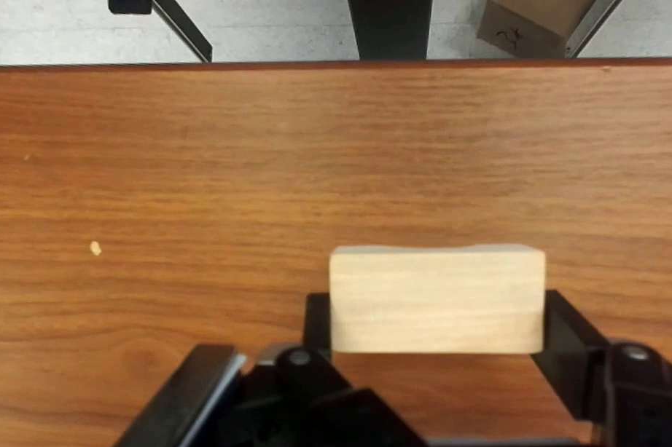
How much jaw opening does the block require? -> 3.1 cm
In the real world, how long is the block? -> 6.1 cm
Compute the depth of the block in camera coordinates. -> 15.7 cm
